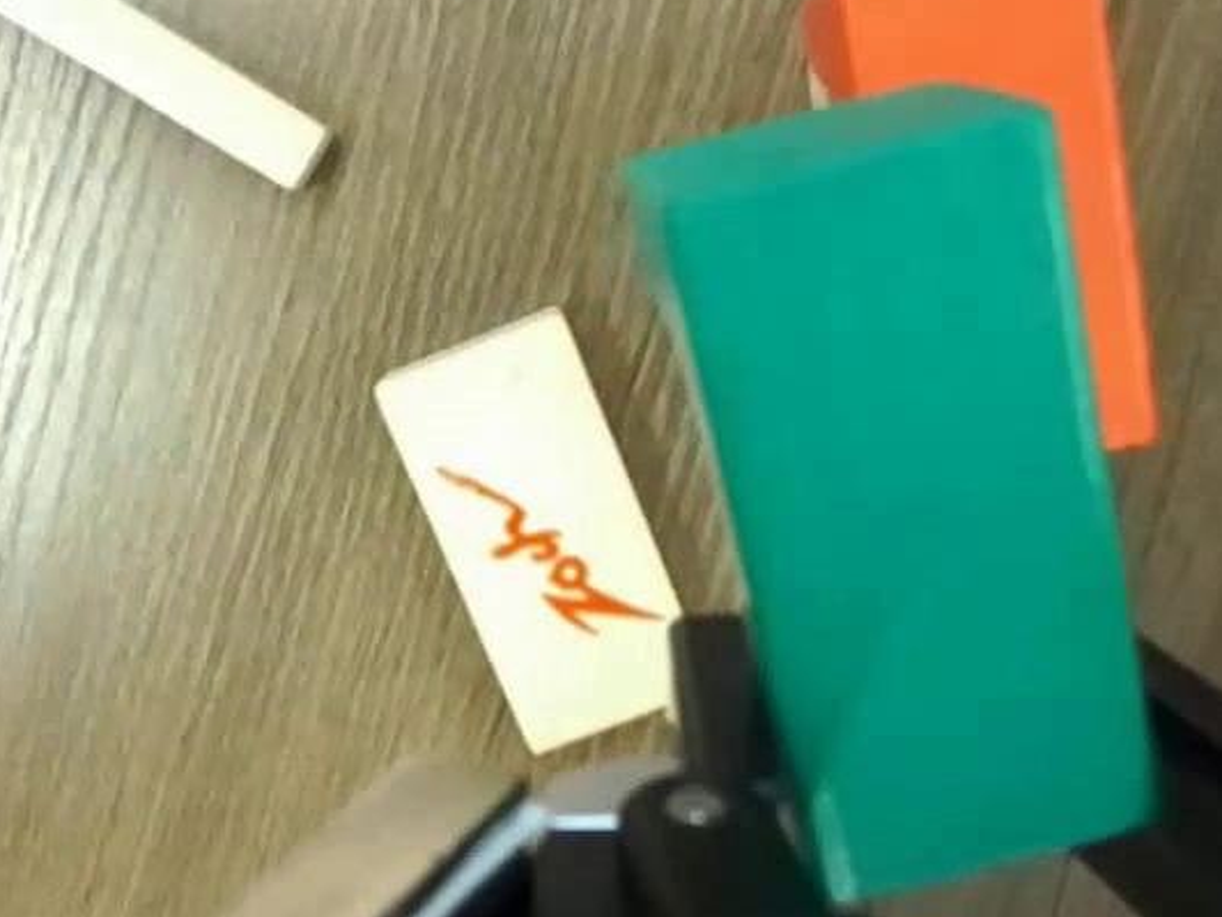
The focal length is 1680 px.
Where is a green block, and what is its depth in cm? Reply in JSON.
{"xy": [901, 465], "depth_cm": 13.2}
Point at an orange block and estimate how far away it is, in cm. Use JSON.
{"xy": [981, 17], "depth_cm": 18.9}
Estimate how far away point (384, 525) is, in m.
0.257
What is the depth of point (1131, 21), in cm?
24.5
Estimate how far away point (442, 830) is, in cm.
12.0
